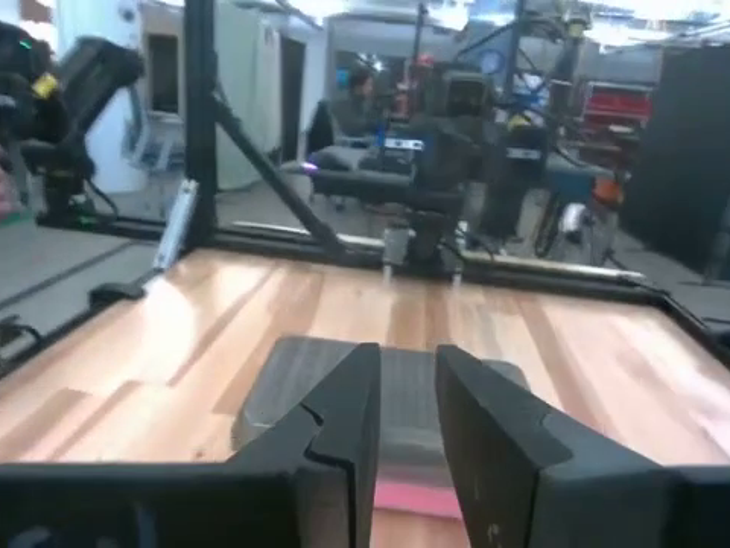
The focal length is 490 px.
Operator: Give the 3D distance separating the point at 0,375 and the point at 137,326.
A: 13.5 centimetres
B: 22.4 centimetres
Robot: A
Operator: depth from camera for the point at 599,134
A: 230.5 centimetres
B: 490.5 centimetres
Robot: B
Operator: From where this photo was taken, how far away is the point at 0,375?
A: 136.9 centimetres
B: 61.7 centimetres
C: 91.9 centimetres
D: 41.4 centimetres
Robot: D
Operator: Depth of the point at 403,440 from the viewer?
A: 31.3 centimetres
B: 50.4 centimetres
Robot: A
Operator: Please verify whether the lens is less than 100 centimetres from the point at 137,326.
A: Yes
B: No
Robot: A
